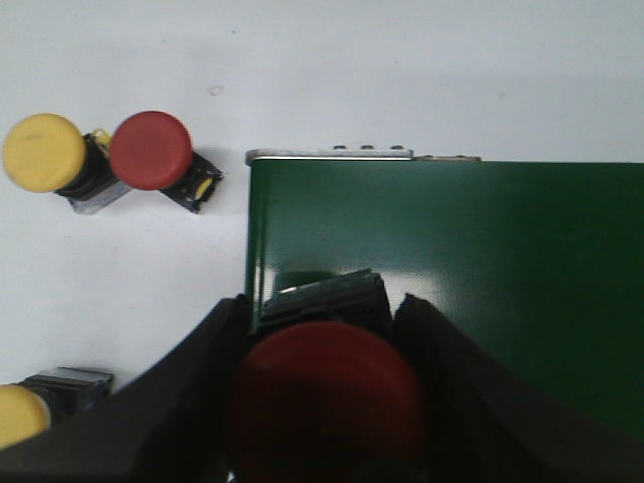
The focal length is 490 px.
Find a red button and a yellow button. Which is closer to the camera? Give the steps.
Red button: pixel (327, 404), depth ≈ 9.2 cm
Yellow button: pixel (43, 153), depth ≈ 23.2 cm
Depths: 9.2 < 23.2
Answer: red button
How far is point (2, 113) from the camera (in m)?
0.31
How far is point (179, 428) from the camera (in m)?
0.07
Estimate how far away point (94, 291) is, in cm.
29.3
